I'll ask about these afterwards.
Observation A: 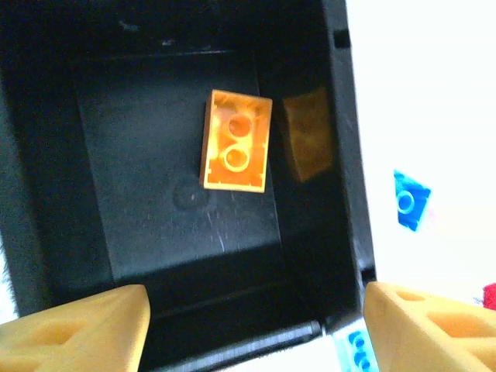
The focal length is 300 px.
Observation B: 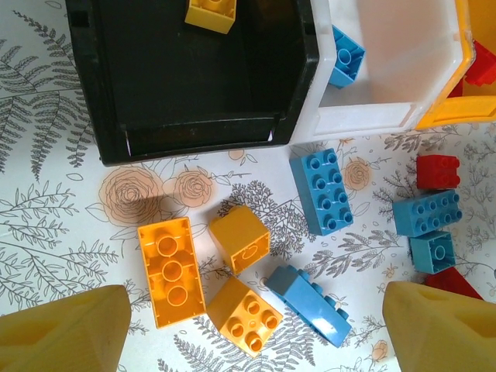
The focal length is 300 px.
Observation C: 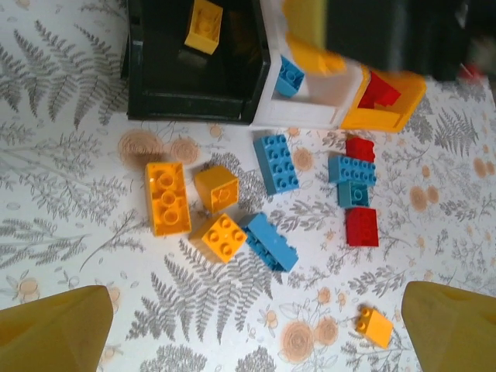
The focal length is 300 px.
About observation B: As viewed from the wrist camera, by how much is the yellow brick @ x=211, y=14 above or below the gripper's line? up by 8.8 centimeters
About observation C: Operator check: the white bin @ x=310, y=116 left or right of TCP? right
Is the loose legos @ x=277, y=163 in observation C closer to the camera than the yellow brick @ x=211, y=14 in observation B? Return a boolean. false
